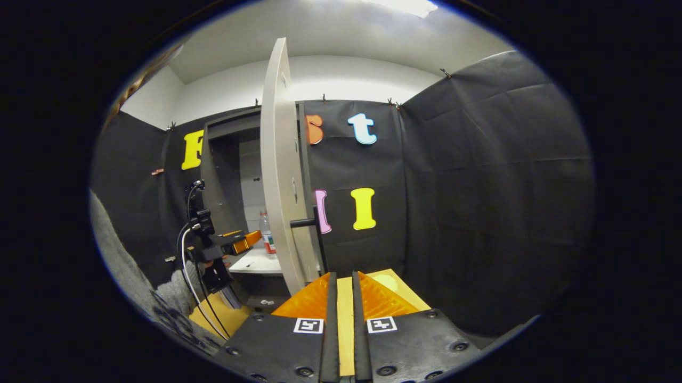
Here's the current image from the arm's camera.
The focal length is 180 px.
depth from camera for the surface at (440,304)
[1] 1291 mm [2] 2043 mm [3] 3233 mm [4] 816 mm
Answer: 4
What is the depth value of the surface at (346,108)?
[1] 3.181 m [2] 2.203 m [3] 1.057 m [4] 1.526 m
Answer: 3
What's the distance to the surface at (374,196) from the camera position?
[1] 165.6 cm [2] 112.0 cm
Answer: 2
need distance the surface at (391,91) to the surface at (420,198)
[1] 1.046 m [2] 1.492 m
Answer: 1
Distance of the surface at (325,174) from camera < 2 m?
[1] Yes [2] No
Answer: 1
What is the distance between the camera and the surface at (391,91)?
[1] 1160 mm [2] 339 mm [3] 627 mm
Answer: 1
